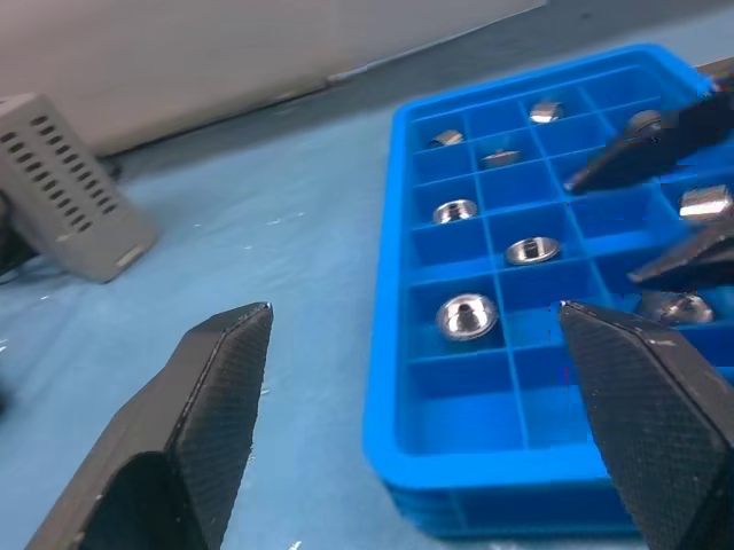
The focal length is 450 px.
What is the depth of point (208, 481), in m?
0.068
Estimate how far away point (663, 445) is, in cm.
6.9
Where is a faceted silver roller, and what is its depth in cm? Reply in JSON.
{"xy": [467, 315], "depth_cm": 24.8}
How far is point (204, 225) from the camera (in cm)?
51.0
